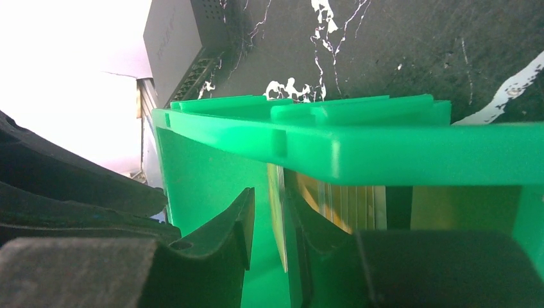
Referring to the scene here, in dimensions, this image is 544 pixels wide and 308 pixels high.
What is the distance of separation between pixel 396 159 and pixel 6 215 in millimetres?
108

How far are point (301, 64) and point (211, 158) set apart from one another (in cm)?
7.9

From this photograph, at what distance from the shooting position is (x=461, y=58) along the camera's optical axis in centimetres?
9.9

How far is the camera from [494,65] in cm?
9.1

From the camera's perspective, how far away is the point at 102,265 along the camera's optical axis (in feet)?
0.10

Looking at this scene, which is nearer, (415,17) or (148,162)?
(415,17)

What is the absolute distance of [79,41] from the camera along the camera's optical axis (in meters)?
0.40

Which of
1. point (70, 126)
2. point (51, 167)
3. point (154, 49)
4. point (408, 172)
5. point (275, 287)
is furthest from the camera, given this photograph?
point (70, 126)

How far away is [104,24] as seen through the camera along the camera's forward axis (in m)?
0.40

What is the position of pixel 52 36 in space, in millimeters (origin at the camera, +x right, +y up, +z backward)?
(-302, 166, -378)

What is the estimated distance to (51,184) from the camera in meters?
0.13

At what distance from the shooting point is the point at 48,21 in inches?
14.28

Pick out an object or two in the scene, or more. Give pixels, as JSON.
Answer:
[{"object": "yellow card", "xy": [277, 215]}]

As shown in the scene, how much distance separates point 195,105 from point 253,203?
62mm

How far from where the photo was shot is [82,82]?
45.1cm

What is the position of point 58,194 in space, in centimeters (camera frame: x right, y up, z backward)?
(-10.4, -1.8, -13.4)

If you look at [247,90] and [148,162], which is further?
[148,162]

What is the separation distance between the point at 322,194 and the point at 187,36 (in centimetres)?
17.7
